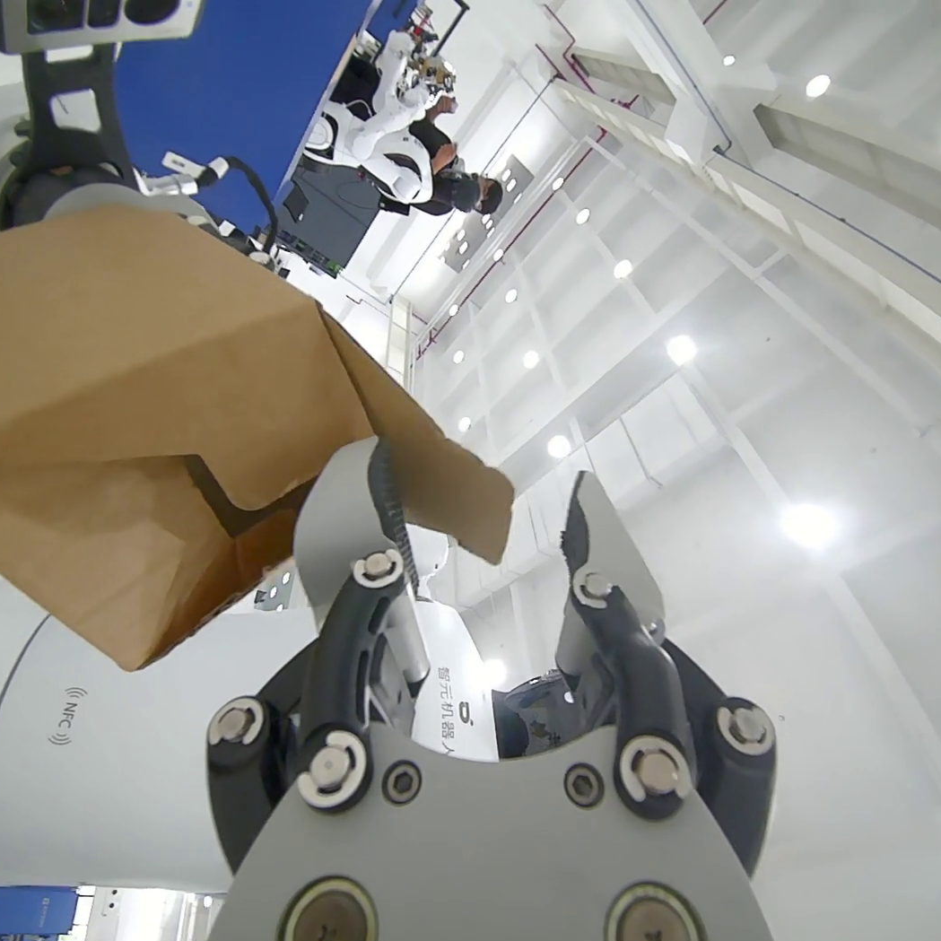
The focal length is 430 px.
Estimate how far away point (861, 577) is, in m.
3.077
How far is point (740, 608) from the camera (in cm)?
362.3
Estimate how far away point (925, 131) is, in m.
3.170
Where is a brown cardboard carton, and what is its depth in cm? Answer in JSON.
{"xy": [128, 386], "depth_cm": 7.9}
